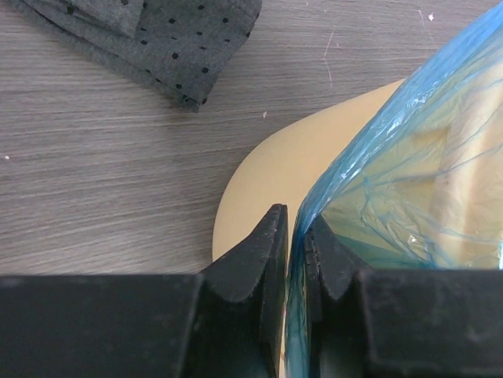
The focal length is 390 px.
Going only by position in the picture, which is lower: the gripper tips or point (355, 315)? Point (355, 315)
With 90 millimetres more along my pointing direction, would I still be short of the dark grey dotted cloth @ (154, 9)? Yes
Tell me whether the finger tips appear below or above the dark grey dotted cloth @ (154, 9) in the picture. Below
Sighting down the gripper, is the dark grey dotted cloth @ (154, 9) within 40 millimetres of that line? No
